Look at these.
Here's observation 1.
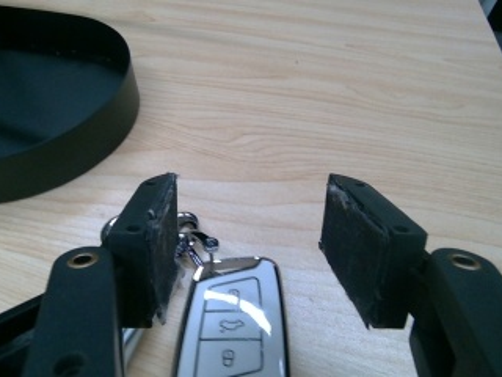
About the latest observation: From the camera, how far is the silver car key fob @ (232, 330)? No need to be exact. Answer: 120 millimeters
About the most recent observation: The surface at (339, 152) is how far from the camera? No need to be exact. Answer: 204 millimeters
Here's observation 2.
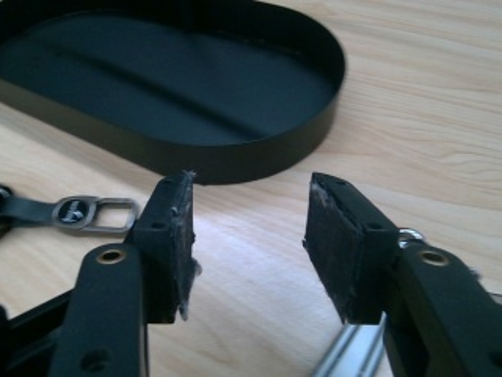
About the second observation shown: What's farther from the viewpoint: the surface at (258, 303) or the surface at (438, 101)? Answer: The surface at (438, 101)
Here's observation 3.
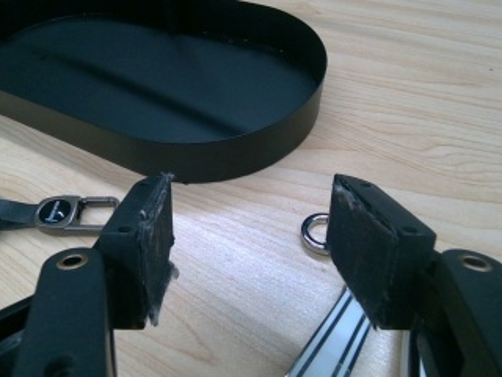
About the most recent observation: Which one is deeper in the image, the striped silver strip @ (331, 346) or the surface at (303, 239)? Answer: The surface at (303, 239)
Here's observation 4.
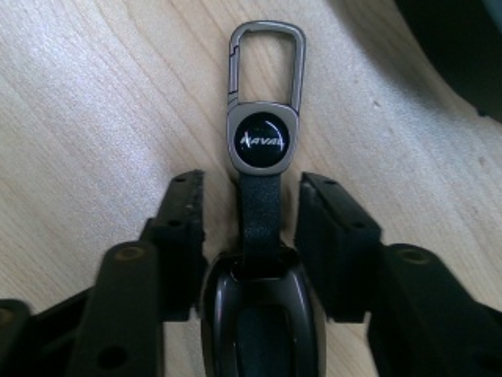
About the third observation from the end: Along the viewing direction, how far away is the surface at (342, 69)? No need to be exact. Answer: 203 millimeters
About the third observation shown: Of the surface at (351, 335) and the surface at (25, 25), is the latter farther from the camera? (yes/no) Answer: Yes
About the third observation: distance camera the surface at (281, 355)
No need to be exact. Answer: 131 millimeters
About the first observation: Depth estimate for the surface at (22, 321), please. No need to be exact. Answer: 61 millimeters
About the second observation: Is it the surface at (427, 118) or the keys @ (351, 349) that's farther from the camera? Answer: The surface at (427, 118)
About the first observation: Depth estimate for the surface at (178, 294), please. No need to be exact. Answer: 142 millimeters
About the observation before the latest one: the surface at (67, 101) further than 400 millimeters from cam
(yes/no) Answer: No
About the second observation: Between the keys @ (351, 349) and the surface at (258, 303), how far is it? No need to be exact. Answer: 40 millimeters
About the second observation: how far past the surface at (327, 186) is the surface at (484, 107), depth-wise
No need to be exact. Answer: 132 millimeters
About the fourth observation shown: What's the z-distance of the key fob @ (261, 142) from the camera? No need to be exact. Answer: 84 millimeters
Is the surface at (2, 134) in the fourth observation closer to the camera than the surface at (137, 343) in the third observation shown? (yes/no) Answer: Yes
